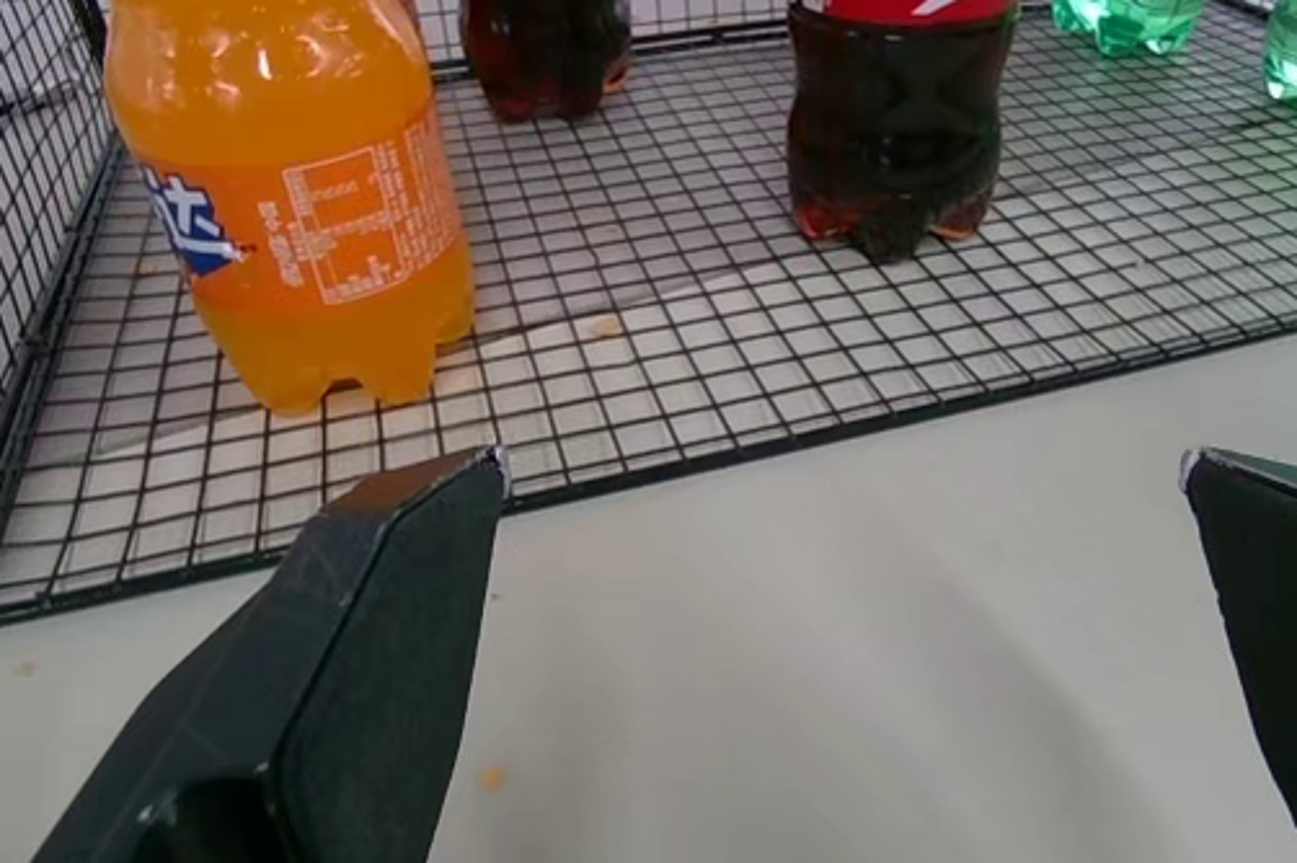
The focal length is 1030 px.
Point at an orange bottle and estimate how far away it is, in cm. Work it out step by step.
Position in the image: (262, 120)
Edges: (120, 129), (422, 48)
Size in pixels = √((422 - 120)² + (129 - 48)²) = 313 px
Actual size ≈ 6.0 cm
Distance from the camera = focal length × actual size / size in pixels = 1030 × 6.0 / 313 = 19.7 cm
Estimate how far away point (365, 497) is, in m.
0.085
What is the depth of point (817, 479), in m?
0.225
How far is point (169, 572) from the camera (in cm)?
20.1
